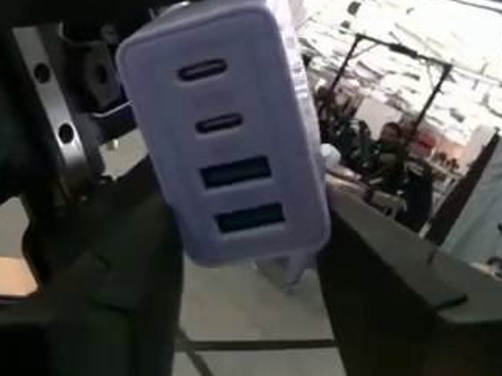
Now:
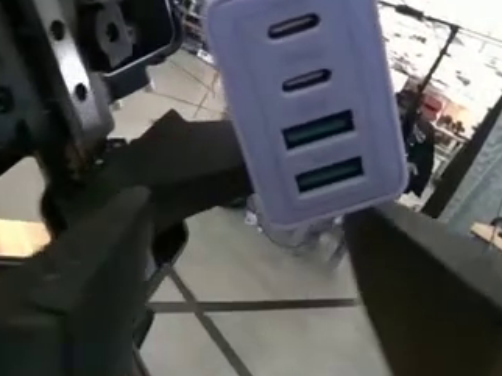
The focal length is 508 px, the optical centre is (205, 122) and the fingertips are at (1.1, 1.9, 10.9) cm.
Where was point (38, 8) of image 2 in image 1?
[22, 52]
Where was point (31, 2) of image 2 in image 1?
[16, 46]
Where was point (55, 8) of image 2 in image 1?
[40, 52]
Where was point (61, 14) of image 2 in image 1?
[46, 58]
